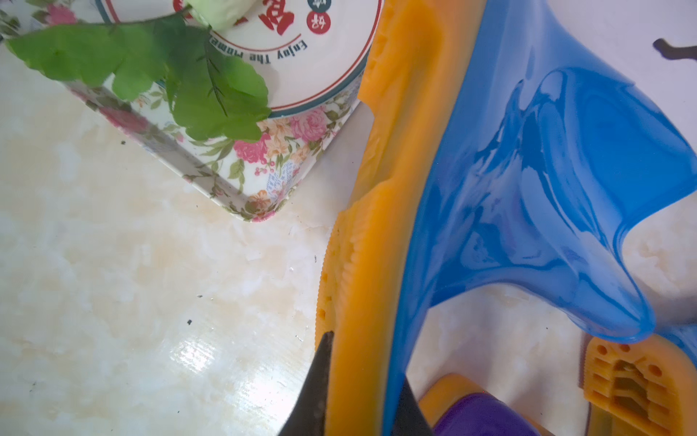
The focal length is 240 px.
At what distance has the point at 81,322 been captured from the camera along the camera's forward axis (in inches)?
6.72

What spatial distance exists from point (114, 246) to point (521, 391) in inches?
13.73

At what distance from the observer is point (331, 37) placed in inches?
7.28

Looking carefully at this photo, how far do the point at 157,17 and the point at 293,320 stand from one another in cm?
22.1

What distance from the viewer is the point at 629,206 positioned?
20.3 centimetres

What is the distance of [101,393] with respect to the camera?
0.172 meters

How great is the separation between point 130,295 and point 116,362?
0.148 ft

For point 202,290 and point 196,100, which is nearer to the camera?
point 196,100

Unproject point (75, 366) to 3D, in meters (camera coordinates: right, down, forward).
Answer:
(-0.193, 0.102, 0.170)

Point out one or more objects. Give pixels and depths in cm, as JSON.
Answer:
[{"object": "plate", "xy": [320, 56], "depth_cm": 18.4}, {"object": "floral tray", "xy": [264, 181], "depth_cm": 18.6}]

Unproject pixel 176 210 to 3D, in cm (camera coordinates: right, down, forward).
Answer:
(-12.8, 0.0, 17.9)

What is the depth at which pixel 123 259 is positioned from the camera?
0.572 feet

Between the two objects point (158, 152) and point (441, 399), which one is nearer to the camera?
point (158, 152)

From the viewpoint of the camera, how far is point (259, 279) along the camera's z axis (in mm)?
187

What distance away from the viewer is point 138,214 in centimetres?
17.6

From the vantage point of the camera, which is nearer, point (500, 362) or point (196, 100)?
point (196, 100)

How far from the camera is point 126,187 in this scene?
17.5cm

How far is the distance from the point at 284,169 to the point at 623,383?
1.075ft
